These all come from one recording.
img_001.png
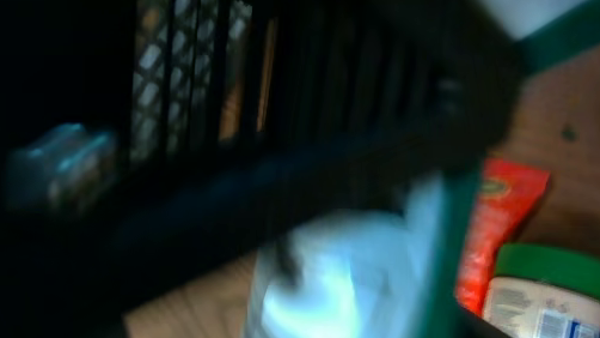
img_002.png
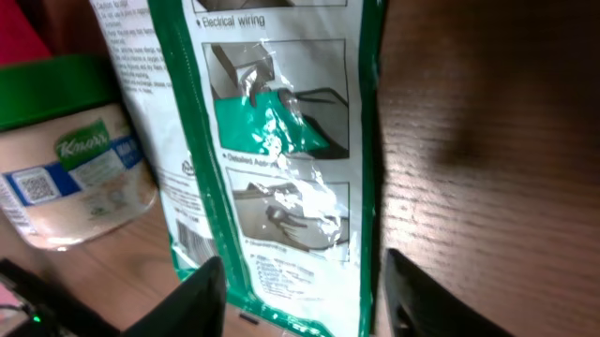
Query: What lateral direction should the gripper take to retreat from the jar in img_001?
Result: left
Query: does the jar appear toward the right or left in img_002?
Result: left
